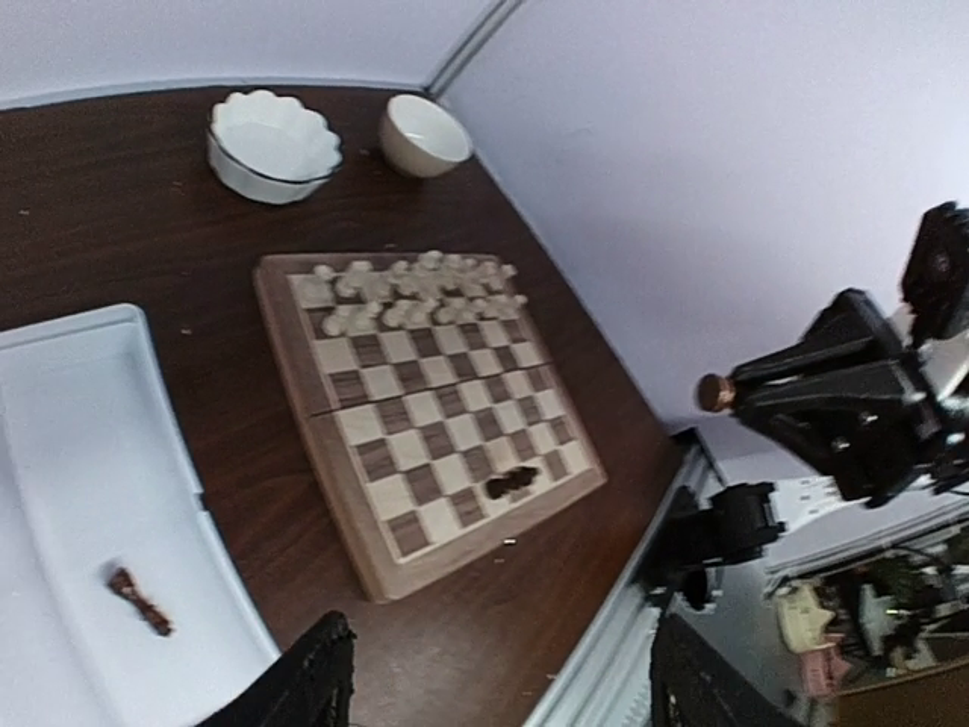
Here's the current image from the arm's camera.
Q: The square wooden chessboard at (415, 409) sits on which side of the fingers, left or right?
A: left
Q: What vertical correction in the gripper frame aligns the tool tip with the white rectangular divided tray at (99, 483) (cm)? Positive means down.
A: 7.4
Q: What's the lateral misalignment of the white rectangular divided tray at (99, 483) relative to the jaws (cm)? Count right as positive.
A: -25.1
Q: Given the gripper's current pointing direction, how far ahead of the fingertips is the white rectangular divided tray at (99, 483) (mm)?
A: 131
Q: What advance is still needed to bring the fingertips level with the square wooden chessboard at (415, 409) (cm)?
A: 30.1
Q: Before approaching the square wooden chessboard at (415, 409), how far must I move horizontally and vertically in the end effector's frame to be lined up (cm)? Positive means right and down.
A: [-7.2, 10.6]
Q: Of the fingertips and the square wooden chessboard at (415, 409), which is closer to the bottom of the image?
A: the fingertips
